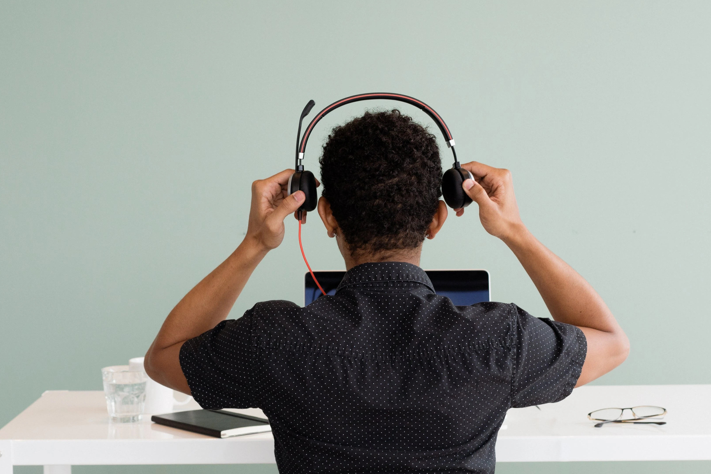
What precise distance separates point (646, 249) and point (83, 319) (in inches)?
65.8

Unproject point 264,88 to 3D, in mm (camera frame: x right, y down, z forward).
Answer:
(-265, -432, 2383)

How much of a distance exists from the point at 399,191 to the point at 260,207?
0.76 feet

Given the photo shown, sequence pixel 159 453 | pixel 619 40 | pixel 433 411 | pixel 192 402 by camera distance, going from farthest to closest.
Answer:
pixel 619 40 → pixel 192 402 → pixel 159 453 → pixel 433 411

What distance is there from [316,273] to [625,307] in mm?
1080

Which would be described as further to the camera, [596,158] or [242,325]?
[596,158]

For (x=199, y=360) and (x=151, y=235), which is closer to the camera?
(x=199, y=360)

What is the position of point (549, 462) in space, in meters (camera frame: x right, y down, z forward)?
(0.59, 0.68, 2.41)

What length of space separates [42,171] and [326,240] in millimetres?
852

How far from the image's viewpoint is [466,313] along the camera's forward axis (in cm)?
102

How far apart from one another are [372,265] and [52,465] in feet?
3.56

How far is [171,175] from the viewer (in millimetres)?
2395

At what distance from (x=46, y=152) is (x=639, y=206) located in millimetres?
1741

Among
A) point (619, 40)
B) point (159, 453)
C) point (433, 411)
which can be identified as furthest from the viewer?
point (619, 40)

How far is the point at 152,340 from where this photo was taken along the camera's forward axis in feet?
8.11

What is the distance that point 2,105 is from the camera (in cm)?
242

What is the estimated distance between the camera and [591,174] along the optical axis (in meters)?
2.34

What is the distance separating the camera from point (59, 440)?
1511 millimetres

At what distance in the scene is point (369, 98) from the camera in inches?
50.8

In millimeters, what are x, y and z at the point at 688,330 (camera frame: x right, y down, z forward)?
(979, 276, 2333)

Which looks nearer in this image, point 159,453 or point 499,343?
point 499,343

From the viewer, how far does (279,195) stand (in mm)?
1262

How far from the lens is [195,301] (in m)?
1.22
